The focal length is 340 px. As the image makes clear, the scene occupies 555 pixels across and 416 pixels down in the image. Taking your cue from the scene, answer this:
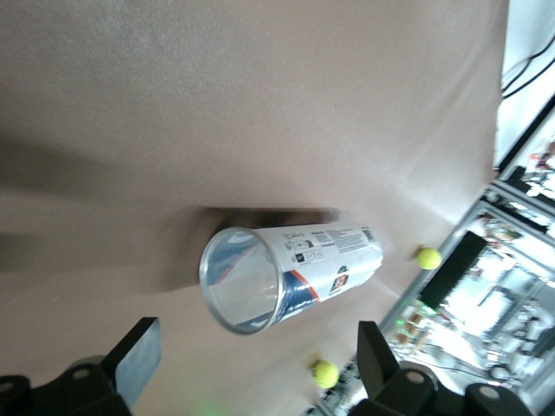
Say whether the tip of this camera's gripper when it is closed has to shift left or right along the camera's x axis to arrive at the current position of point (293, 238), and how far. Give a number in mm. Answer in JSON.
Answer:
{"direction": "right", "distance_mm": 20}

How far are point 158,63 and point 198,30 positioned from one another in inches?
0.96

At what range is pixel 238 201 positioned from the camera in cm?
25.1

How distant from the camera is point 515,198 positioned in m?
1.317

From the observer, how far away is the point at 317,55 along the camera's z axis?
0.220 metres

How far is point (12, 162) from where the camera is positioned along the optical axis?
0.133 metres

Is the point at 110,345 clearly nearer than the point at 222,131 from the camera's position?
No

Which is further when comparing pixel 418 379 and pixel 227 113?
pixel 227 113

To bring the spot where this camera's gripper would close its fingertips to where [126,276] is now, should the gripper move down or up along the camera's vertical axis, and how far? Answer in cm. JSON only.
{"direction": "up", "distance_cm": 2.1}

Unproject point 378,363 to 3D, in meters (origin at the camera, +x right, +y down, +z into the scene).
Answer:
(0.034, 0.053, 0.116)

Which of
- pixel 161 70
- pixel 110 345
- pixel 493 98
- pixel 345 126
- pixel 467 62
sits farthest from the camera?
pixel 493 98

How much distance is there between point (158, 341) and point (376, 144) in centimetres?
29.6

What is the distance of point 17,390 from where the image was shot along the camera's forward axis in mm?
96

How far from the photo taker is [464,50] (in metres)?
0.385

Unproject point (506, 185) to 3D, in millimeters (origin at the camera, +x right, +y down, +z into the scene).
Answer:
(883, -101, 1303)

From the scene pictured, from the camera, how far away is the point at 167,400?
1.201ft

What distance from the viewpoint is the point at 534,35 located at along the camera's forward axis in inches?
22.08

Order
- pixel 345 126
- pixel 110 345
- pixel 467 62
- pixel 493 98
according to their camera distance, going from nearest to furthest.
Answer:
pixel 110 345, pixel 345 126, pixel 467 62, pixel 493 98

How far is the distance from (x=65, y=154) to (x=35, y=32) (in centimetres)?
4.8

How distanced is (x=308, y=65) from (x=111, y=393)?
0.669 ft

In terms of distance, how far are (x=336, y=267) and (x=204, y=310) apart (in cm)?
12.8

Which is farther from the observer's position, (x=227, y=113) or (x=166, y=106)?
(x=227, y=113)

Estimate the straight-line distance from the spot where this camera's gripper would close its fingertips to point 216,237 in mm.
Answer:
103

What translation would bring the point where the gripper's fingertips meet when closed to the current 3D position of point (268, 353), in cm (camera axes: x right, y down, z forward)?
(-0.8, 16.2, 36.7)

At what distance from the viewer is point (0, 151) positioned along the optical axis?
128 mm

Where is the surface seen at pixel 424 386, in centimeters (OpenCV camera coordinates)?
(4.4, 5.3, 10.0)
